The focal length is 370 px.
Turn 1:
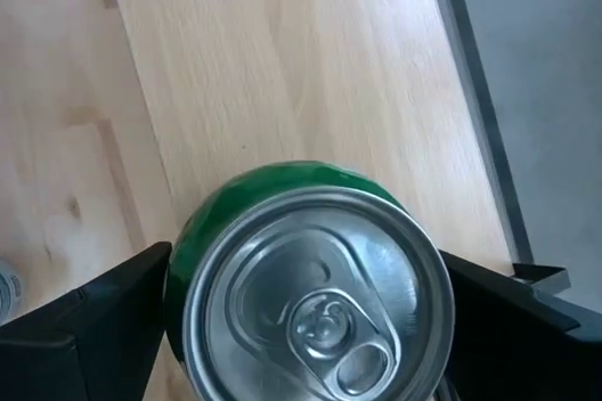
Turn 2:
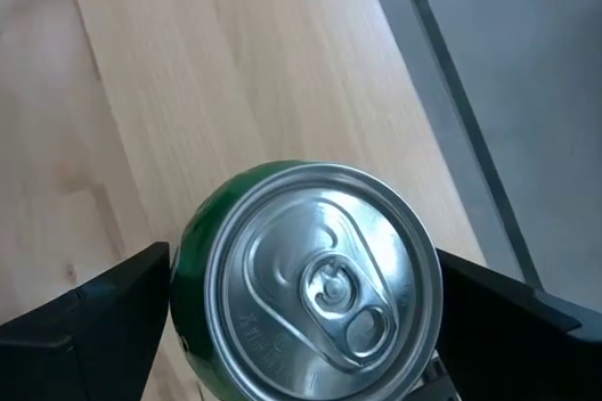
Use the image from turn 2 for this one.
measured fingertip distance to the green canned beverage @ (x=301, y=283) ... 3.3 cm.
